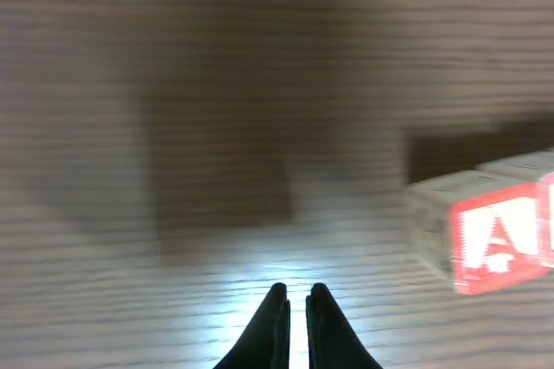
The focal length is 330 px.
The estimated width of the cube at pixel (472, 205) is 4.0 centimeters.
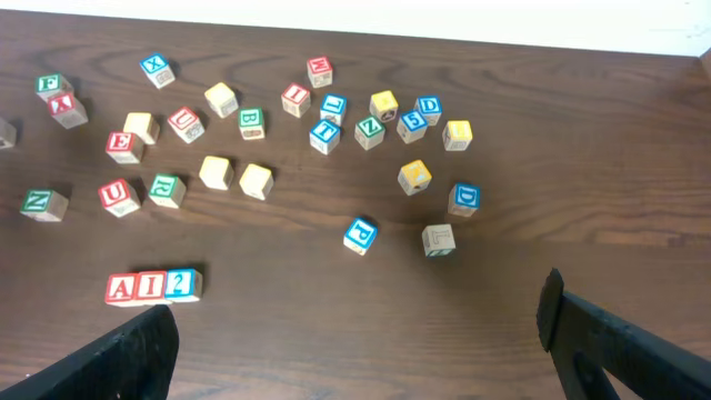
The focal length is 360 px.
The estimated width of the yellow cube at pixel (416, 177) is 4.0 centimeters.
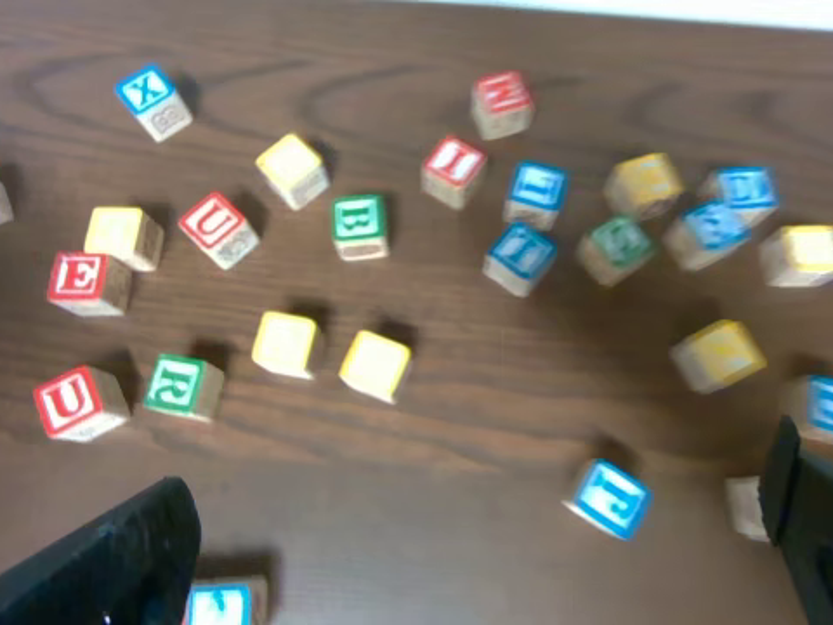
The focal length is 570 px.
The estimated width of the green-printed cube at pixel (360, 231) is 3.3 centimeters.
